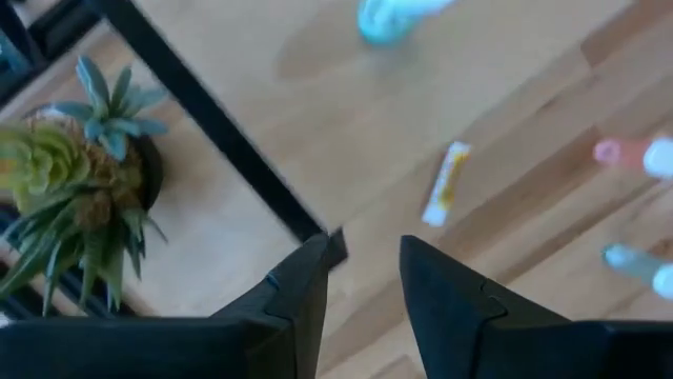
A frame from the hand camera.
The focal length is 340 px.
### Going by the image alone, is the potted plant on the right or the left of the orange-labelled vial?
Left.

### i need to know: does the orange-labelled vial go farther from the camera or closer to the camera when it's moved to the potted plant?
Closer.

